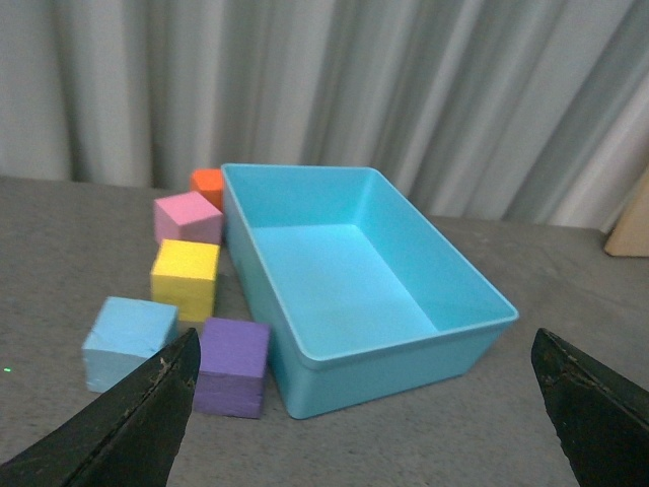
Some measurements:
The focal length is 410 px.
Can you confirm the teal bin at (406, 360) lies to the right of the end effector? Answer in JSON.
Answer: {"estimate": true}
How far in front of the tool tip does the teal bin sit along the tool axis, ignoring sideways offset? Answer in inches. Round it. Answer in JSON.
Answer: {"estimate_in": 7}
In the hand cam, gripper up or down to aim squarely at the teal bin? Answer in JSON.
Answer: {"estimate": "down"}
